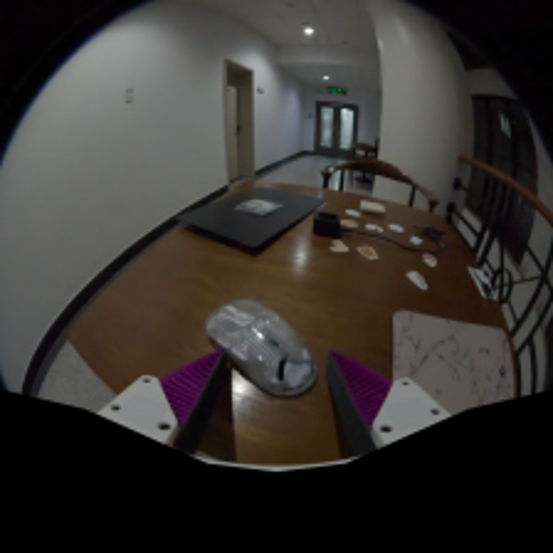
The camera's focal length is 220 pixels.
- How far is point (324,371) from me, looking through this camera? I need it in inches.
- The camera is 7.7 inches from point (324,371).
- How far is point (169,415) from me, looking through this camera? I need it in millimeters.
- Roughly 70 millimeters.
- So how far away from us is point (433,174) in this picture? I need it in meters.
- The camera is 1.049 meters from point (433,174).
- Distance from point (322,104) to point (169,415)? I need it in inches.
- I get 284.3 inches.
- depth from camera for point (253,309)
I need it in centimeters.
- It's 22.0 centimeters away.
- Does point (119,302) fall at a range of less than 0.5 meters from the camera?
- Yes.
